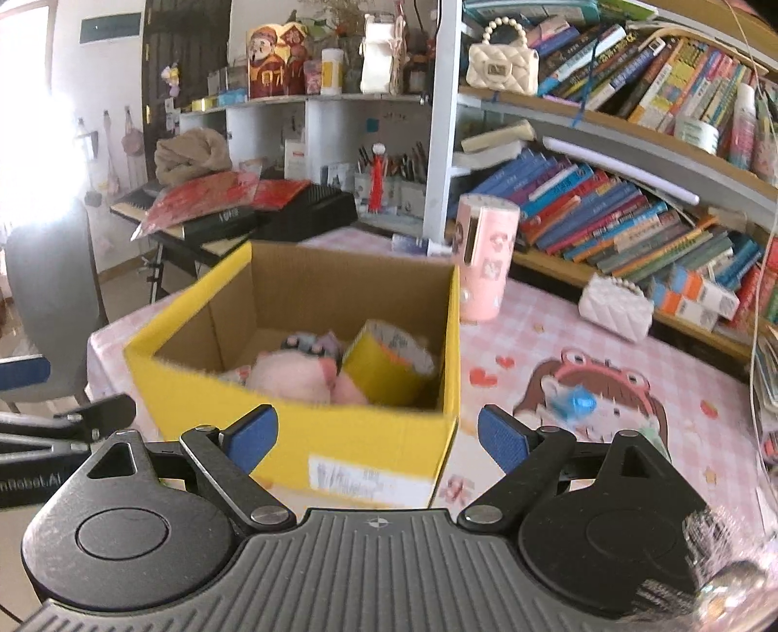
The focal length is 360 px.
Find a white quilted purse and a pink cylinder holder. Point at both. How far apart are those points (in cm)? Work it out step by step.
White quilted purse: at (615, 306), depth ≈ 46.0 cm
Pink cylinder holder: at (484, 257), depth ≈ 43.9 cm
Gap in the image plane ≈ 23.1 cm
Depth gap = 46.0 - 43.9 = 2.1 cm
Straight-line distance = sqrt(gap in the image plane^2 + depth gap^2) = sqrt(23.1^2 + 2.1^2) = 23.2 cm
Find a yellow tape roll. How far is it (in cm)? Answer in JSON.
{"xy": [384, 364], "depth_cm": 30.4}
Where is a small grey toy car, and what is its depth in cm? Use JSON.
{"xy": [311, 344], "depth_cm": 36.1}
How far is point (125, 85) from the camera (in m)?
1.607
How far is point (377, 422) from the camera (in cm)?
19.9
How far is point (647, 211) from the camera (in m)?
0.482
